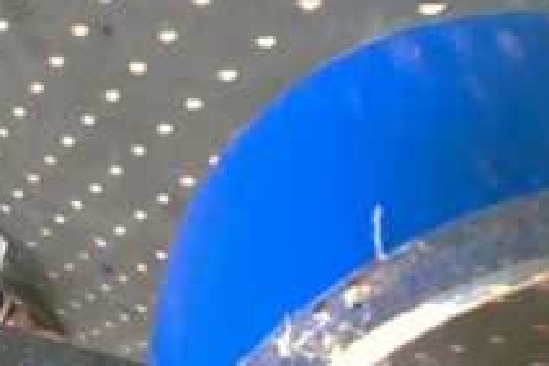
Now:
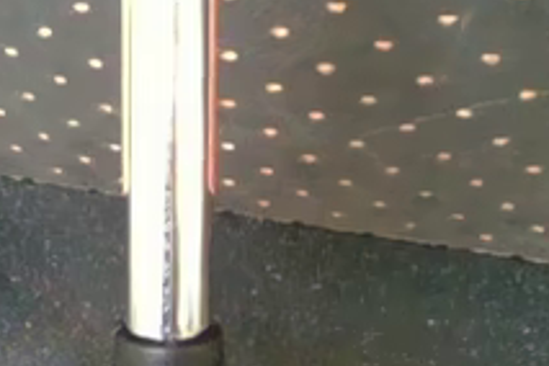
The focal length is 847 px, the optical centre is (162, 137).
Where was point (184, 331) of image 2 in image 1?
moved
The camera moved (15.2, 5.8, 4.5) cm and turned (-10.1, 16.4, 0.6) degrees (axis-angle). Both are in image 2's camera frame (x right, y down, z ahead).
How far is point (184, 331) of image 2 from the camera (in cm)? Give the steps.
Match in image 1: it moved, so can't triangulate
Estimated depth ~ 8.8 cm
